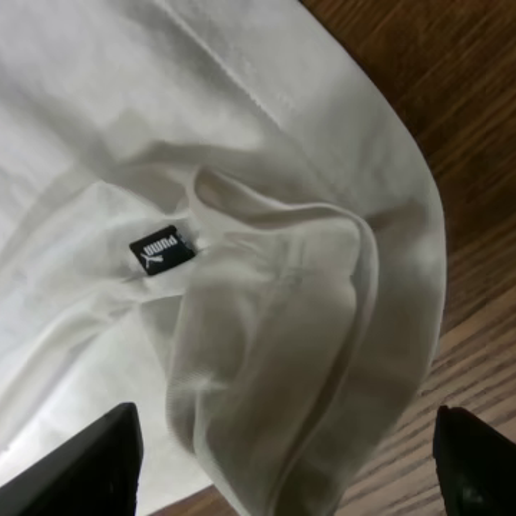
Taken left-right from the claw, the white garment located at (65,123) is located 7.8 centimeters to the left.
The TCP, moving up or down in the tool frame to center on the white garment, needs to go 4.7 centimeters up.
To be level with the white garment, the gripper must still advance 8.7 centimeters.
